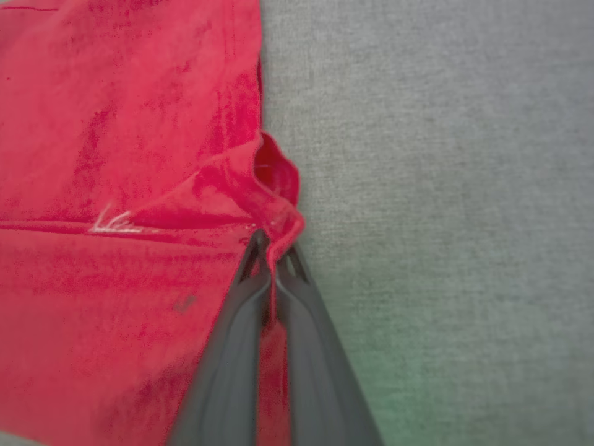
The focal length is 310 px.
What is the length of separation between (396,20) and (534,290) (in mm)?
127

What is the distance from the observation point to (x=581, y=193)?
0.387ft

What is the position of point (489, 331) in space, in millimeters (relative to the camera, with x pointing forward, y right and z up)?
(106, 65, -37)

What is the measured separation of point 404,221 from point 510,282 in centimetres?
4.1

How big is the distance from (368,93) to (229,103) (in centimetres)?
5.9

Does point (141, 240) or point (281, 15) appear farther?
point (281, 15)

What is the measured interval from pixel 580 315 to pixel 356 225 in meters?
0.08

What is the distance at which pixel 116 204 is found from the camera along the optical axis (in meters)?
0.12

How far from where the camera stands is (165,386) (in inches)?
3.96

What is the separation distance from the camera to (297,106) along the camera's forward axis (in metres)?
0.13

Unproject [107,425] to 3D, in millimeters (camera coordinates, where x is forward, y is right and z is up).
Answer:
(99, -66, -71)

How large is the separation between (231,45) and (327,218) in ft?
0.30

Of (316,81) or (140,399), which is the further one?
(316,81)

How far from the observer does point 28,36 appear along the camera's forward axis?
0.14 m

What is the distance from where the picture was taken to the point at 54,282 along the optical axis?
11.0 centimetres

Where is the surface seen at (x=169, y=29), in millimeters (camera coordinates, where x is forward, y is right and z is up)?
(140, -62, 94)

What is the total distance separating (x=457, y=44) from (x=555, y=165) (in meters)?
0.07

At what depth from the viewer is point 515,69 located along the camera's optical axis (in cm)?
13.3

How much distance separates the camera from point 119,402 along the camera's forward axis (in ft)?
0.33

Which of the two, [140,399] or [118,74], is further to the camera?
[118,74]

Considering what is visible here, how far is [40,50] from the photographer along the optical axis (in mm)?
137
